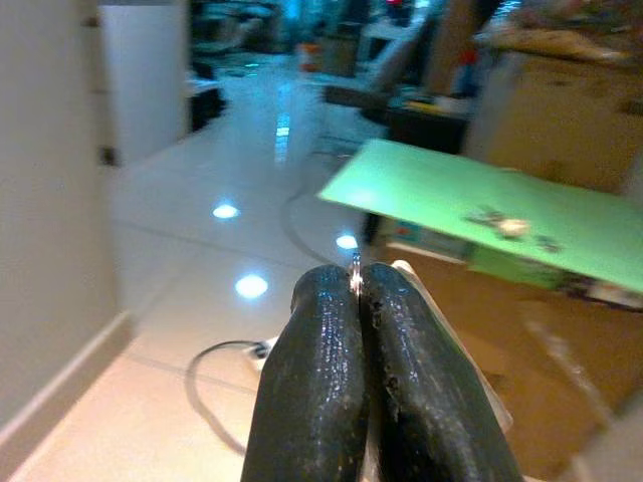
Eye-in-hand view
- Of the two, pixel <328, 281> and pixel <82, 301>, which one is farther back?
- pixel <82, 301>
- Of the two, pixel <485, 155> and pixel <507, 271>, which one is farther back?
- pixel <485, 155>
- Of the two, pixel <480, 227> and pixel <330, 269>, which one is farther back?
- pixel <480, 227>
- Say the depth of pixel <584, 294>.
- approximately 611 millimetres
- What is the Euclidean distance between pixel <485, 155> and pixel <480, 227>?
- approximately 418 millimetres
